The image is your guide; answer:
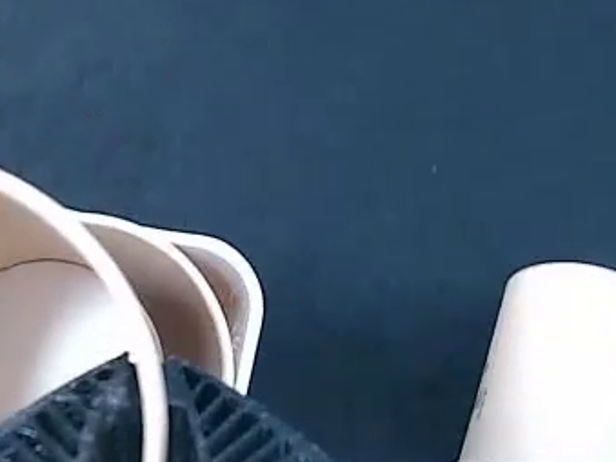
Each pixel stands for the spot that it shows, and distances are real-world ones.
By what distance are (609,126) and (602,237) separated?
0.061 meters

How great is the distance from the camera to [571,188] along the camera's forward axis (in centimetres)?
41.4

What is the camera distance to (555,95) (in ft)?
1.413

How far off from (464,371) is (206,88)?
0.574 feet

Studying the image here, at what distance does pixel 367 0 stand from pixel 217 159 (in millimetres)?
120

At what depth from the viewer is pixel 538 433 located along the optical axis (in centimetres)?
29.5

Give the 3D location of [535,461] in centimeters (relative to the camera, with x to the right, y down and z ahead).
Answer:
(7.7, 7.9, 28.8)

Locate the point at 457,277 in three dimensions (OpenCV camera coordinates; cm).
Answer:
(6.8, 2.1, 38.4)

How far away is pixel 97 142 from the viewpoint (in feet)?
1.182

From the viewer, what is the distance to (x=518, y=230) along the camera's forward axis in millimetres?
400

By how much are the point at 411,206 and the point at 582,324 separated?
10.1cm

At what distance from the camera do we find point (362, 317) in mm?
366

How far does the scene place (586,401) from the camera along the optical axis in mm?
299

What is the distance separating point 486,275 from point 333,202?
0.257ft

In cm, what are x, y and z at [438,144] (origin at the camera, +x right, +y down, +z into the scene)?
(6.3, -4.2, 40.5)

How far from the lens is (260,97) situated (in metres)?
0.389

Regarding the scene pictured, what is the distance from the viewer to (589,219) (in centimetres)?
41.0

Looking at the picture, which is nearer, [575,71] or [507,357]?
[507,357]
